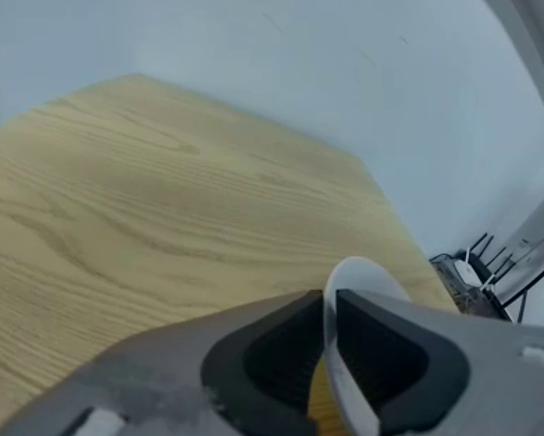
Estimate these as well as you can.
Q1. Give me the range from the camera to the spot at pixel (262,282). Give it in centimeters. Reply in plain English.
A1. Relative to the camera, the spot at pixel (262,282) sits at a depth of 16.9cm.

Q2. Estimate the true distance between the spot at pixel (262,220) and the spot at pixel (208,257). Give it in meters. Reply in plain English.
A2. The distance from the spot at pixel (262,220) to the spot at pixel (208,257) is 0.069m.

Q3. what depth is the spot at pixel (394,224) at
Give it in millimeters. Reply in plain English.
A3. The spot at pixel (394,224) lies at roughly 306mm from the camera.

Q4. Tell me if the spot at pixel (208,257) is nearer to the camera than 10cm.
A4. No

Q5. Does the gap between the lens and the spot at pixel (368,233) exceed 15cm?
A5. Yes

